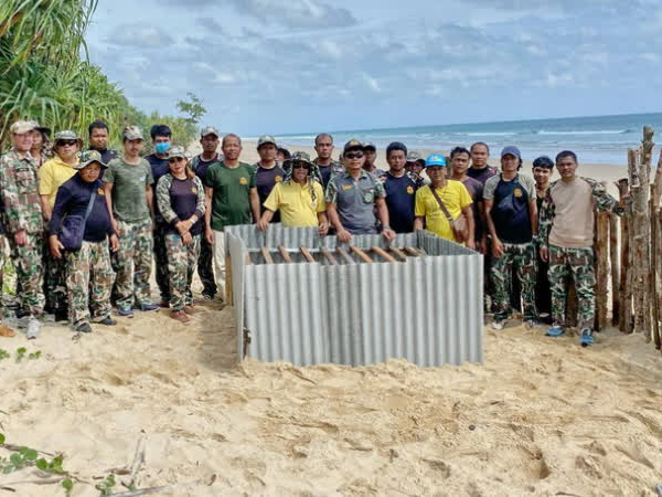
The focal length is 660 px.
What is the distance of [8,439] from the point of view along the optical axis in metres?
3.44

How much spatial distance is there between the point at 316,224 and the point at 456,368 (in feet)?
6.17

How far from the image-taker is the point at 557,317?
5.56 m

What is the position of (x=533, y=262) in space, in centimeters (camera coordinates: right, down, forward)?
(174, 12, 566)

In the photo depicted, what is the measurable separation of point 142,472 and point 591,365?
3.21 m

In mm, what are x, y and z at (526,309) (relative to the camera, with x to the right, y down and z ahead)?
(1721, 538, 5788)

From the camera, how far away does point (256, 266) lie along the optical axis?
14.1 ft

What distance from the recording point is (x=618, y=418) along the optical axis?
3.75 meters

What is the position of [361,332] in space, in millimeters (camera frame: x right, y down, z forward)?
(209, 581, 4519)

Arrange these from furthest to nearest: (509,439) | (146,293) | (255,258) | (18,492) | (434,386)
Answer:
(146,293) → (255,258) → (434,386) → (509,439) → (18,492)

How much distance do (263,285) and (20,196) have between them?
230 cm

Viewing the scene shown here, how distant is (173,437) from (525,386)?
2.26 meters

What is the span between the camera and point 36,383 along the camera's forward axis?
428 cm

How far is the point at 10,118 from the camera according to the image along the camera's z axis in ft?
29.2

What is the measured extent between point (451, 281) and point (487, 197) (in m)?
1.41

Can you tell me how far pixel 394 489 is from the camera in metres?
3.03

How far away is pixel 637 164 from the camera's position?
16.8 ft

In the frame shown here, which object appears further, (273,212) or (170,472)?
(273,212)

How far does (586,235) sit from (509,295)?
911mm

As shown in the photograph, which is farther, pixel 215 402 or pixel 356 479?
pixel 215 402

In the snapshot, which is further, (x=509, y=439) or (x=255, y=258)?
(x=255, y=258)

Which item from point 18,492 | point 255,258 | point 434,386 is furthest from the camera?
point 255,258

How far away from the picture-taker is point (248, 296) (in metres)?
4.36
